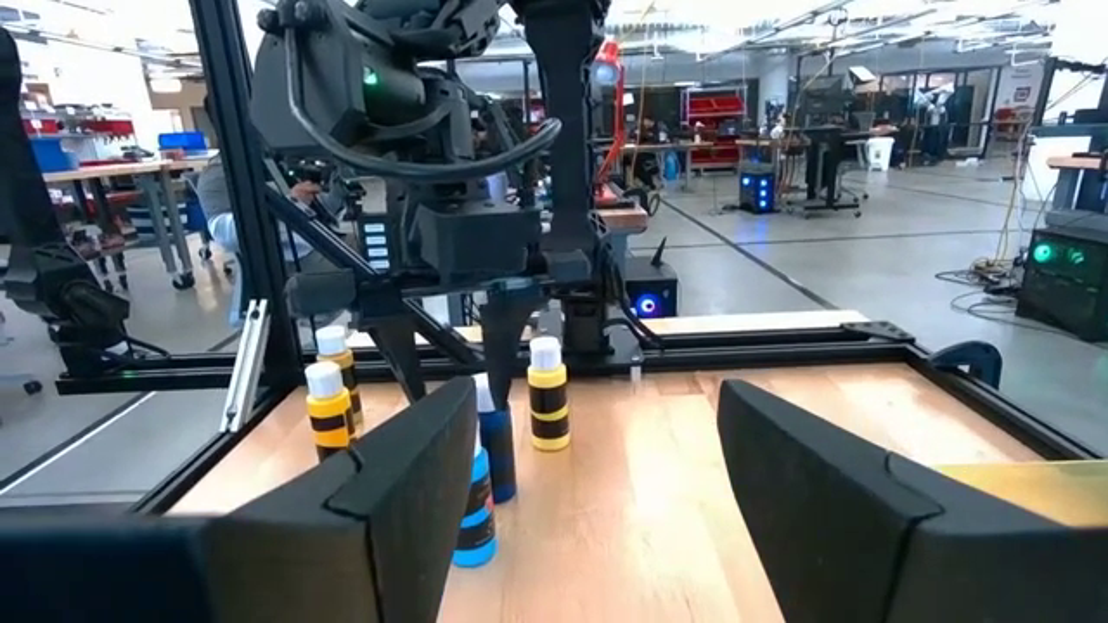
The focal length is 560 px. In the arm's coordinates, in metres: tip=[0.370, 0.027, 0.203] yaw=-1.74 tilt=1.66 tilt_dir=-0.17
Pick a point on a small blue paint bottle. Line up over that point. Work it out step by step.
Small blue paint bottle: at (475, 551)
Spot straight below the gripper: below the image
Offset right in the image: about -0.076 m
Offset up in the image: about 0.211 m
Image right, in the arm's axes = (cos(yaw), sin(yaw)) = (cos(-1.74), sin(-1.74)) = (-0.168, -0.986)
Image up, in the arm's axes = (-sin(yaw), cos(yaw)) = (0.986, -0.168)
Move = offset right * image right + offset up * image up = -0.076 * (-0.168, -0.986) + 0.211 * (0.986, -0.168) = (0.221, 0.039) m
Goal = tip + move = (0.370, 0.027) + (0.221, 0.039) = (0.591, 0.066) m
Distance to move = sqrt(0.221^2 + 0.039^2) = 0.224 m
Lined up before moving (within 0.02 m)? 0.224 >= 0.02, so no
